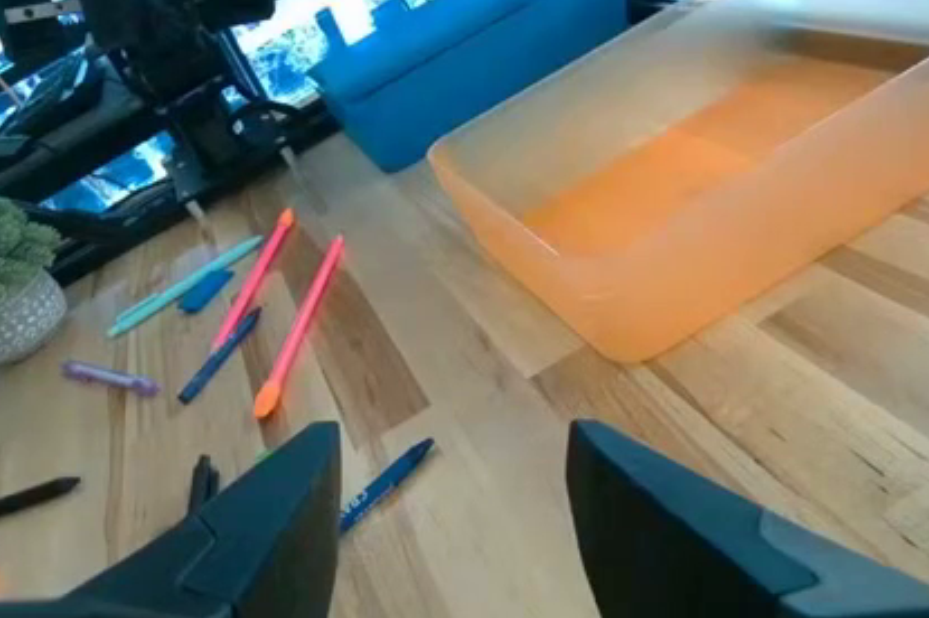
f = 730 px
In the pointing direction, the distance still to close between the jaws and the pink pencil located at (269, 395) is 28 cm.
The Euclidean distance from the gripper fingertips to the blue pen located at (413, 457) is 22 cm.
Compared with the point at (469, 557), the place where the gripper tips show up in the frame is higher.
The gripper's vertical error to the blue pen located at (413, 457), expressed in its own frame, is 12 cm down.
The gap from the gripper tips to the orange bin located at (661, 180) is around 36 cm.
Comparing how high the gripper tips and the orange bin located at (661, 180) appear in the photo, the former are lower.
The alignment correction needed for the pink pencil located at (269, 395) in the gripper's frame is 8 cm left and 13 cm down.
